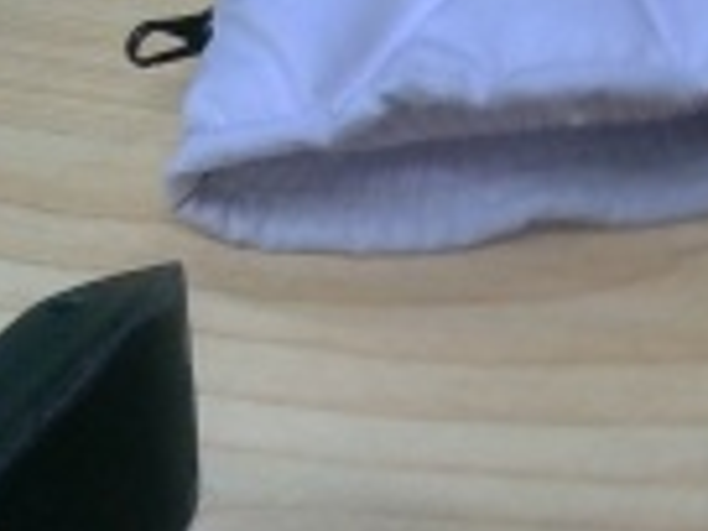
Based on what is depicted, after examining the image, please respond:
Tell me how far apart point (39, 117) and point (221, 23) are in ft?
0.154

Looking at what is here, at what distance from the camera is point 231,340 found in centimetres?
17.9

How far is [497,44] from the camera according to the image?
173 mm

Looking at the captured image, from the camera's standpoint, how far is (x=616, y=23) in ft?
0.568

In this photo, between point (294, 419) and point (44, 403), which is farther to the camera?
point (294, 419)

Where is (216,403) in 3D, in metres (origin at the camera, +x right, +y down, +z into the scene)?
(-0.020, 0.020, 0.171)

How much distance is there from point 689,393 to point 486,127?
0.050 meters

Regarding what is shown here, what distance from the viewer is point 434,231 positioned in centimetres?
18.5

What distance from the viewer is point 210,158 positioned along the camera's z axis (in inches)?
6.99

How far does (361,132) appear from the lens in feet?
0.559

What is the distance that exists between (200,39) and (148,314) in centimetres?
13.1

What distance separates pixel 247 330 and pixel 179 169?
0.088ft

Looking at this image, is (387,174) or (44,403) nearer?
(44,403)

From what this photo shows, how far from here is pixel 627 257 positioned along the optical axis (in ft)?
0.594

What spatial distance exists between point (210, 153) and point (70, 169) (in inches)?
1.78

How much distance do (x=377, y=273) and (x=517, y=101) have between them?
0.037 meters

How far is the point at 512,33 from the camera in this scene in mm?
174

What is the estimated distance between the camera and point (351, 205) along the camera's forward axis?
185 millimetres

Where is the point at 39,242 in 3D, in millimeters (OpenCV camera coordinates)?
(-52, -4, 200)

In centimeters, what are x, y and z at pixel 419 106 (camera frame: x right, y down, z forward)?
(1.0, -2.4, 16.9)
